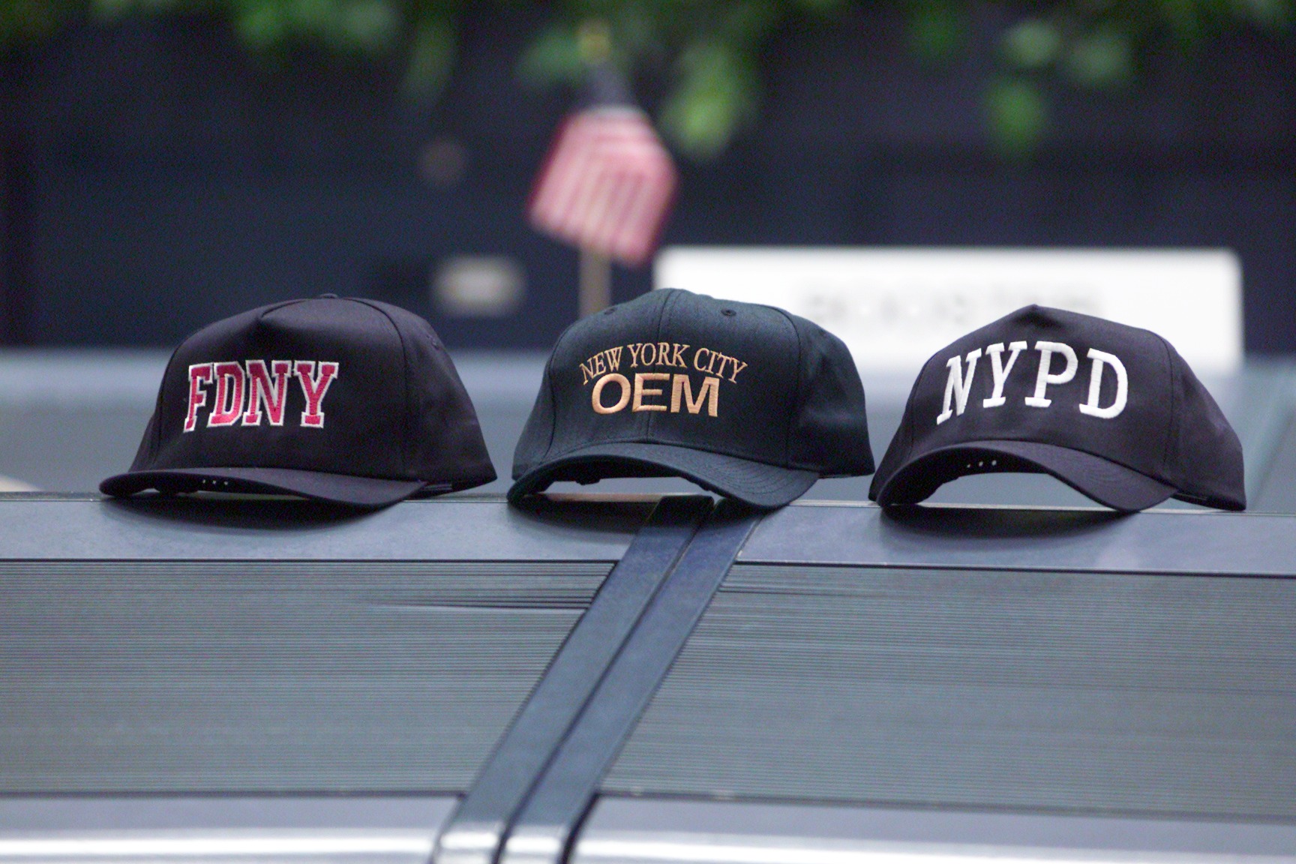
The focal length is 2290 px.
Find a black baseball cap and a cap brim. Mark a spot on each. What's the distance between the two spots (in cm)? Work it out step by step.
Black baseball cap: at (313, 408), depth ≈ 134.8 cm
Cap brim: at (265, 484), depth ≈ 129.6 cm
Difference in the image plane ≈ 4.7 cm
Depth difference = 134.8 - 129.6 = 5.2 cm
Straight-line distance = sqrt(difference in the image plane^2 + depth difference^2) = sqrt(4.7^2 + 5.2^2) = 7.0 cm
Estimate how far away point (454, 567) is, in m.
1.222
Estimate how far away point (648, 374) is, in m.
1.345
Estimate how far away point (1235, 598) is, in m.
1.153
